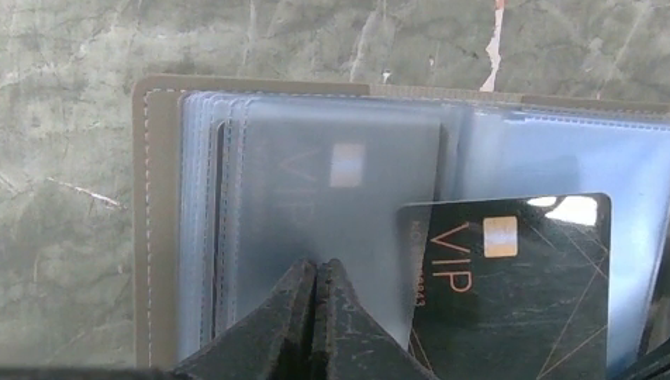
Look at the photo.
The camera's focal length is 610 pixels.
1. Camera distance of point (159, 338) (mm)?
160 mm.
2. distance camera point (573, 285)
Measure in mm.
164 mm.
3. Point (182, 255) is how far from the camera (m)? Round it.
0.15 m.
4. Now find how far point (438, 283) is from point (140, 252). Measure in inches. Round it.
3 in.
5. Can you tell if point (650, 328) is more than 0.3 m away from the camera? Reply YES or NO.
NO.
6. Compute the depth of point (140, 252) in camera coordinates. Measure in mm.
153 mm.
